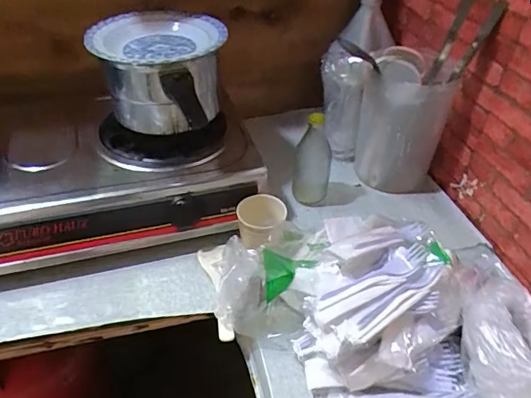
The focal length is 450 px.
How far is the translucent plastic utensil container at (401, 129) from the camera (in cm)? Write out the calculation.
Endpoints: (427, 50), (374, 189)
Real size ≈ 28.2 cm
Size in the image = √((427 − 374)² + (189 − 50)²) = 149 px
Depth = focal length × real size / size in the image = 450 × 28.2 / 149 = 85.2 cm
